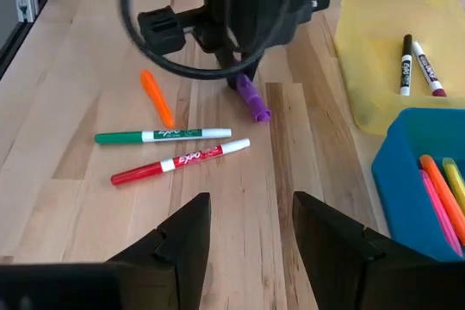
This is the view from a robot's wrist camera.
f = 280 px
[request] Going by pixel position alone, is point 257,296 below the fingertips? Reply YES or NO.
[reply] YES.
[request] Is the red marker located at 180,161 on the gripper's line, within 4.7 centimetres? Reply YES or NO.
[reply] NO
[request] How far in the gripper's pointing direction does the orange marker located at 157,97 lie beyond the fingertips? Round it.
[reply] That'd be 22 centimetres.
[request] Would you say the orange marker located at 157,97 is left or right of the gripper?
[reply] The orange marker located at 157,97? left.
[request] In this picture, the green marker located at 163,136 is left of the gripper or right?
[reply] Left for the green marker located at 163,136.
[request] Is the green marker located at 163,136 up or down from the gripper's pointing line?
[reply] Shift down.
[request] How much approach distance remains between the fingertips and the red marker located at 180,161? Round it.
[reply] Around 15 centimetres to go.
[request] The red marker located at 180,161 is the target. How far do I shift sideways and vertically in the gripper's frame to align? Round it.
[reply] It's 6 centimetres left and 4 centimetres down in the gripper's frame.
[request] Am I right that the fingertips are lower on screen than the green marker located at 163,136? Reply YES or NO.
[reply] YES.
